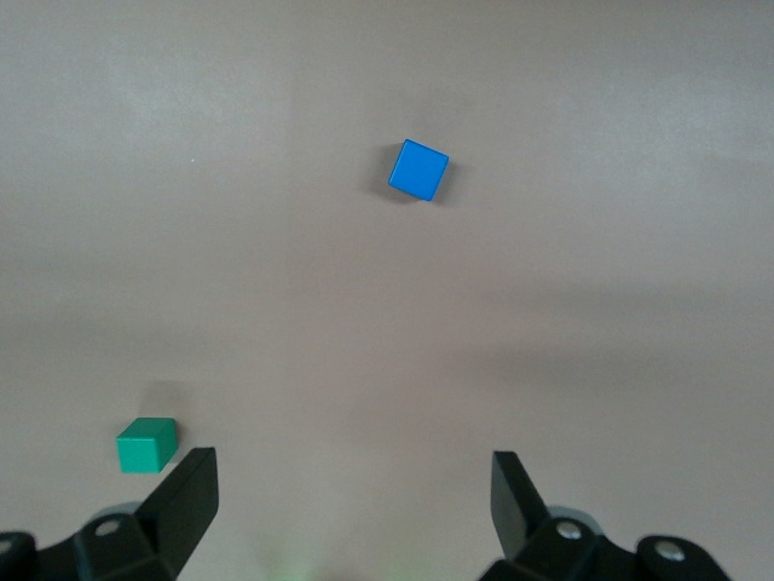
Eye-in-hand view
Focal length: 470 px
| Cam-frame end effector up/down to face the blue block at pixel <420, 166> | up |
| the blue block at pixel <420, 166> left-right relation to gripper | right |
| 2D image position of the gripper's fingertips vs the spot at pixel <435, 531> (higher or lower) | higher |
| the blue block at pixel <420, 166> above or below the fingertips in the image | above |
